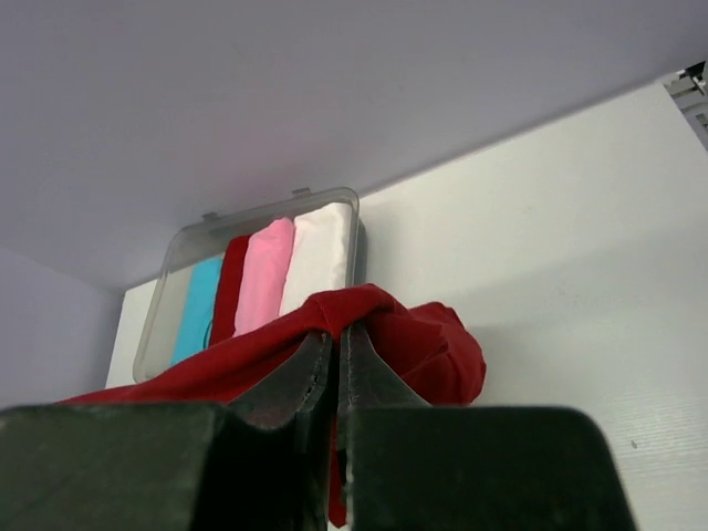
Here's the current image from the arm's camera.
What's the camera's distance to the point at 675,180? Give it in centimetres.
Around 53.4 centimetres.
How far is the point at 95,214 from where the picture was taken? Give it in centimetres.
Around 78.0 centimetres.
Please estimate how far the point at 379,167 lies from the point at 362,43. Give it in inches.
Around 8.8 inches.
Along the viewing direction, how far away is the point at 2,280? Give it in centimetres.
Around 82.6 centimetres.
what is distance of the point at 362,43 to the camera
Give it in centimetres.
Around 53.4 centimetres.
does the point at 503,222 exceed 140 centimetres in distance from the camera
No.
